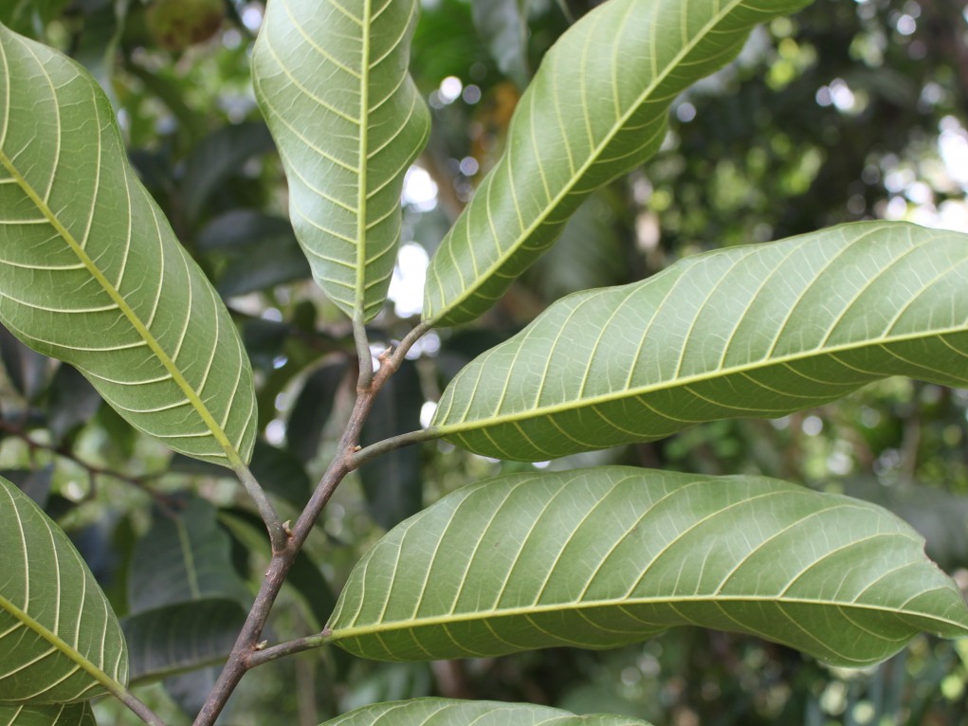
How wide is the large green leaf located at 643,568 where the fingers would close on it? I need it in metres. The large green leaf located at 643,568 is approximately 0.05 m in width.
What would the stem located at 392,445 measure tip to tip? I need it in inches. The overall length of the stem located at 392,445 works out to 1 in.
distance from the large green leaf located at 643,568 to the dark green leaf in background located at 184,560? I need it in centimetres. The segment joining the large green leaf located at 643,568 and the dark green leaf in background located at 184,560 has a length of 29 cm.
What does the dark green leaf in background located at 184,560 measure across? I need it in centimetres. The estimated width of the dark green leaf in background located at 184,560 is 5 cm.
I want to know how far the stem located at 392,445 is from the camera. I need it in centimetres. Looking through the camera, the stem located at 392,445 is about 34 cm away.
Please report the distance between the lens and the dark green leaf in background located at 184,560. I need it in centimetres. The camera sees the dark green leaf in background located at 184,560 at a depth of 55 cm.
